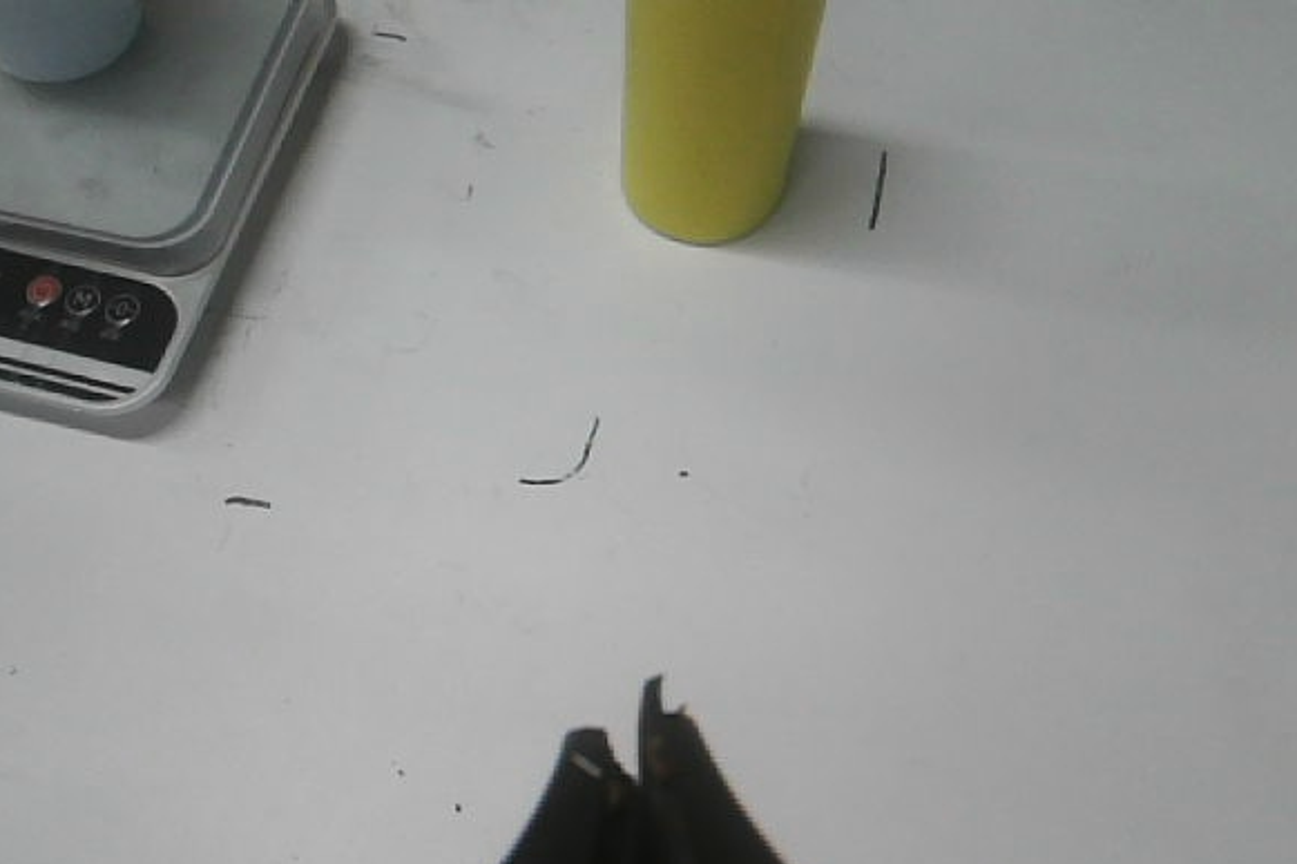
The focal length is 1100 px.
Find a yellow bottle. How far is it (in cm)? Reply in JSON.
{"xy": [719, 112], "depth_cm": 34.4}
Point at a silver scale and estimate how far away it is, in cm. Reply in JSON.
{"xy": [155, 248], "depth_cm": 37.1}
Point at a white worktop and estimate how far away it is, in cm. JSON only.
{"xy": [976, 559], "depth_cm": 36.5}
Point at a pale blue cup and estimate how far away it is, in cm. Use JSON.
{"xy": [45, 34], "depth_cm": 36.8}
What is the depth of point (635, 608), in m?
0.358
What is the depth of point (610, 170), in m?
0.429
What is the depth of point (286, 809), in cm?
33.1
